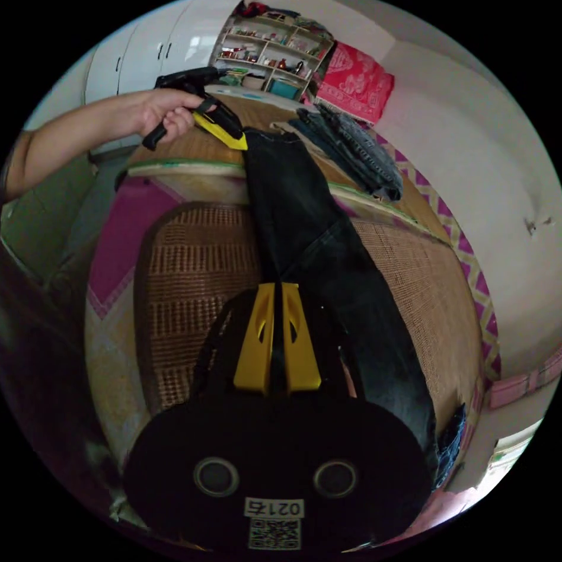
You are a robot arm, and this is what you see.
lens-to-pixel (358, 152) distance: 0.393 meters.
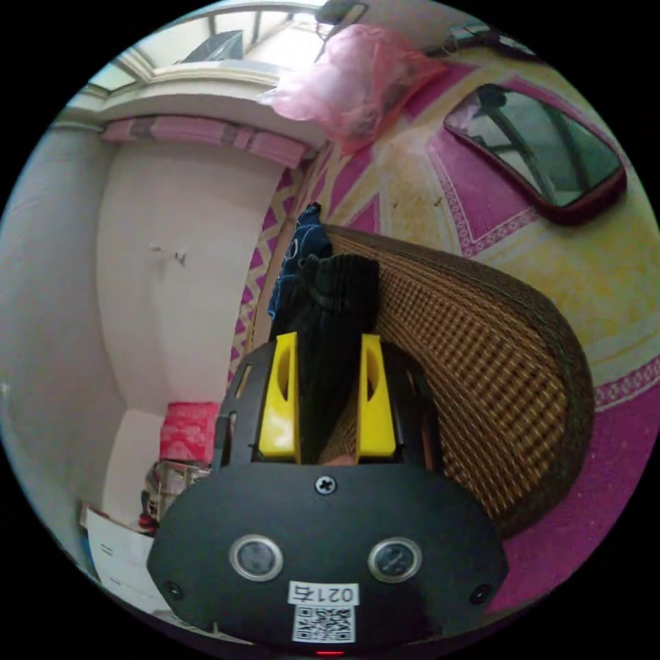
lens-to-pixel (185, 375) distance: 2.677 meters.
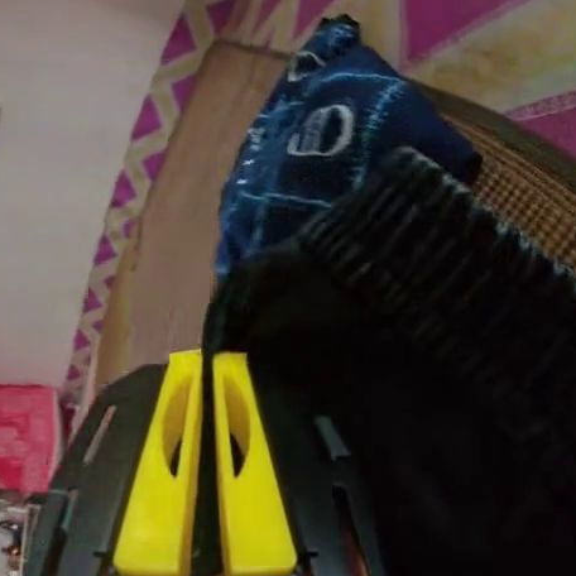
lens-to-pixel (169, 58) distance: 1.703 meters.
